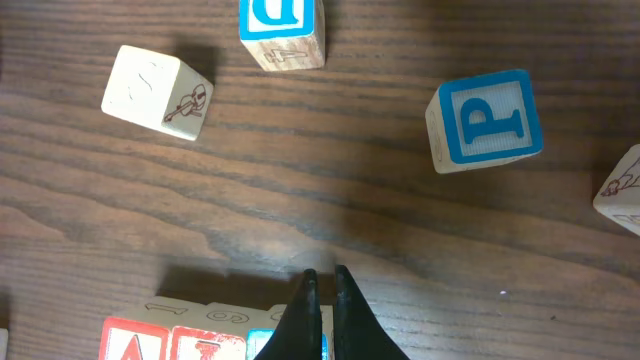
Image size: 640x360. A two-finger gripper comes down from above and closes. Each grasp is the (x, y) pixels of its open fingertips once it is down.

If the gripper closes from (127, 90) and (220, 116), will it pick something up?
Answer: Yes

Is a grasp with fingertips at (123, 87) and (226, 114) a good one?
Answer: Yes

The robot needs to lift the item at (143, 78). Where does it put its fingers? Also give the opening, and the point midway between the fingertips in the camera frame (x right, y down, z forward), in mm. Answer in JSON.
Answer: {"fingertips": [[163, 41], [181, 166]], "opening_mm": 63, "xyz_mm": [-69, -36, 153]}

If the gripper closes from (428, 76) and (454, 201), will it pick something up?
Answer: Yes

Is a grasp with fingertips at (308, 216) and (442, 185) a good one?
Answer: No

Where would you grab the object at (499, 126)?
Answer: [[415, 49], [541, 216]]

